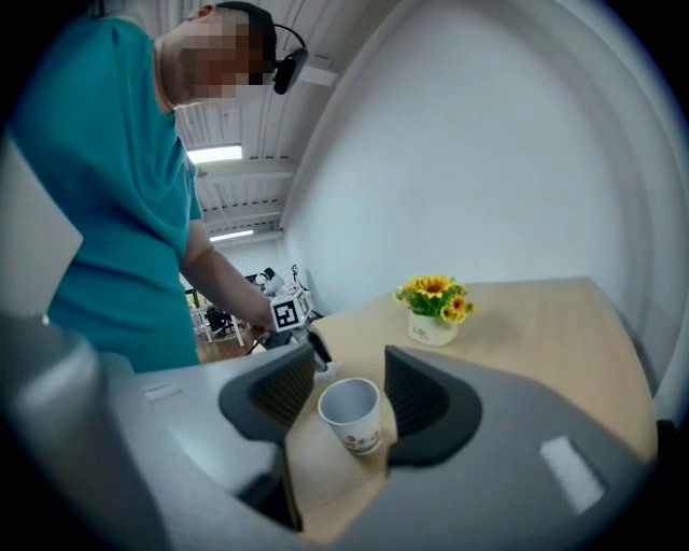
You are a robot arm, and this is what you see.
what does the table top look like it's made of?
it looks like light wood or a wood-look laminate.
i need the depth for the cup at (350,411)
Roughly 0.173 meters from the viewpoint.
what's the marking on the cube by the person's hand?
it has a black and white square code-like marker on it.
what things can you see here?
a cup, potted yellow flowers, a table, a person, gripper jaws
